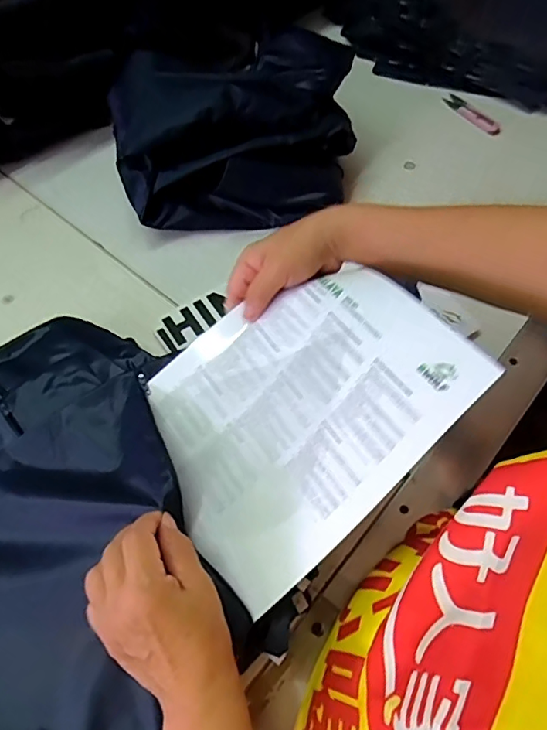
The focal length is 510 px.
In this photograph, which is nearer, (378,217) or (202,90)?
(378,217)

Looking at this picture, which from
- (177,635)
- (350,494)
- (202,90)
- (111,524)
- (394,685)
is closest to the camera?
(394,685)

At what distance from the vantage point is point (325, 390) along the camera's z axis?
37.1cm

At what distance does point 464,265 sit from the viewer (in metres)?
0.370

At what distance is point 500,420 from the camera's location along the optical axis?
1.871 feet

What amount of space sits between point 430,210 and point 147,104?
36.6 centimetres

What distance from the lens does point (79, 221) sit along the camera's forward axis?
644 millimetres

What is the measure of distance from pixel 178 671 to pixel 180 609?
33 mm

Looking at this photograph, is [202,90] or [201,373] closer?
[201,373]

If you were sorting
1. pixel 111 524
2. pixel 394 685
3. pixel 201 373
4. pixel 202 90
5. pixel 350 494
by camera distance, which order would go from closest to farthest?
pixel 394 685 → pixel 350 494 → pixel 111 524 → pixel 201 373 → pixel 202 90

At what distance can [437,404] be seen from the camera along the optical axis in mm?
313

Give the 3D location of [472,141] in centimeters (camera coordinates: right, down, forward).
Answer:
(27.3, -30.6, 69.5)

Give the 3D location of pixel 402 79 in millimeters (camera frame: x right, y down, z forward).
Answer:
(193, -426, 754)

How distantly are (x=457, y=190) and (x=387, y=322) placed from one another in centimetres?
44.6

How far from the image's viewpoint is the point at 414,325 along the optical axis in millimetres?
335

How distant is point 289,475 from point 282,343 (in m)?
0.105

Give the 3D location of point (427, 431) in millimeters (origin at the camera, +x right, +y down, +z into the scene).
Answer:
(95, 41, 313)

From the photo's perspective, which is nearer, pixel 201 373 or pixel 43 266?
pixel 201 373

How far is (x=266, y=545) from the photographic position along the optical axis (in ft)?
1.183

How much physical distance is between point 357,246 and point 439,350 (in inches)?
4.97

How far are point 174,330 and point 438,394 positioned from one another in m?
0.322

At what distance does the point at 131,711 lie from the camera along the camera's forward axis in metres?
0.342

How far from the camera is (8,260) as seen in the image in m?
0.615
